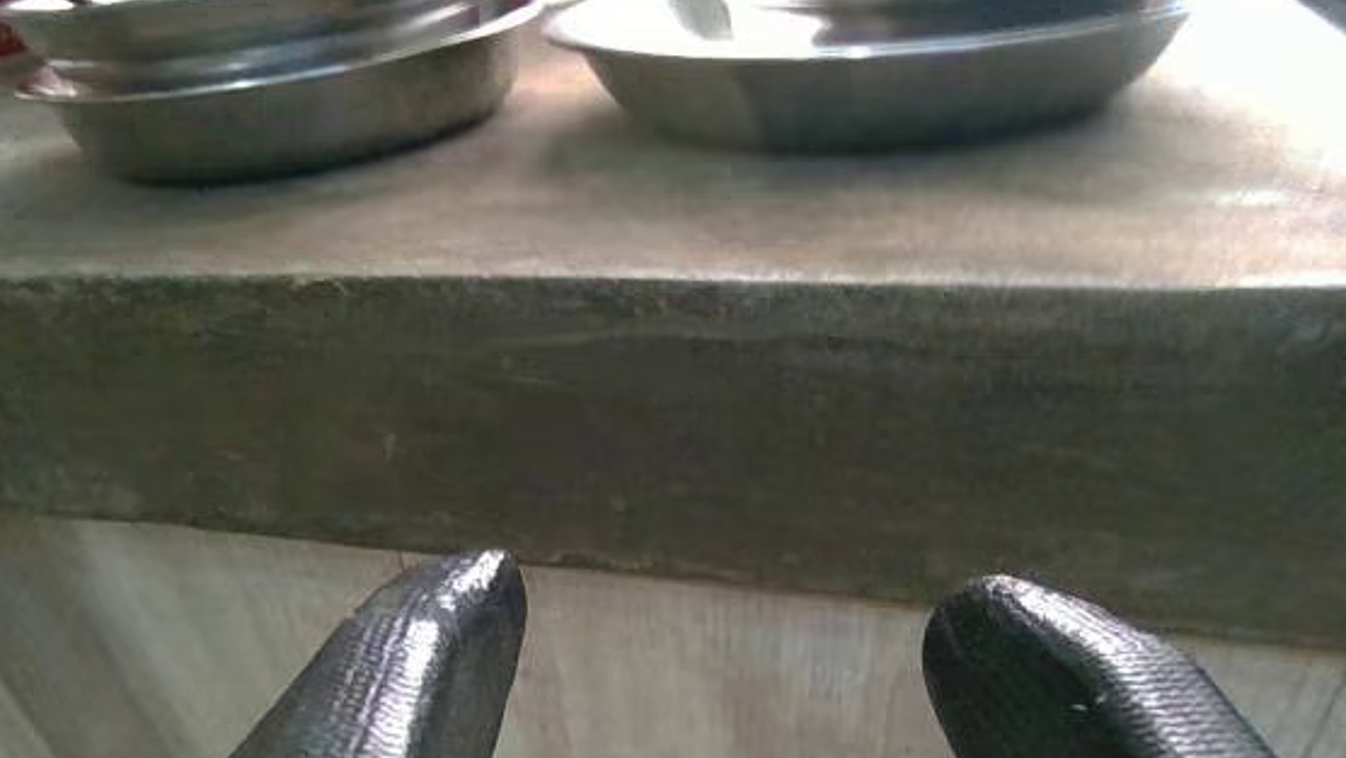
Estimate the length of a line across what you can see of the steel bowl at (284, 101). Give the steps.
True span ≈ 13.7 cm
Edge pixels: (73, 136), (515, 64)
Span in the image = √((515 - 73)² + (136 - 64)²) = 448 px
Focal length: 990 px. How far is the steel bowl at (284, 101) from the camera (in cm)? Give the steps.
Depth = focal length · true span / span in the image = 990 · 13.7 / 448 = 30.3 cm
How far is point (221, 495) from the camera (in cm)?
27.0
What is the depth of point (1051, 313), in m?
0.181
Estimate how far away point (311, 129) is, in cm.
28.5
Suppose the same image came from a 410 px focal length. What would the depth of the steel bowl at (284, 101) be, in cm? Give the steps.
Depth = focal length · true span / span in the image = 410 · 13.7 / 448 = 12.5 cm
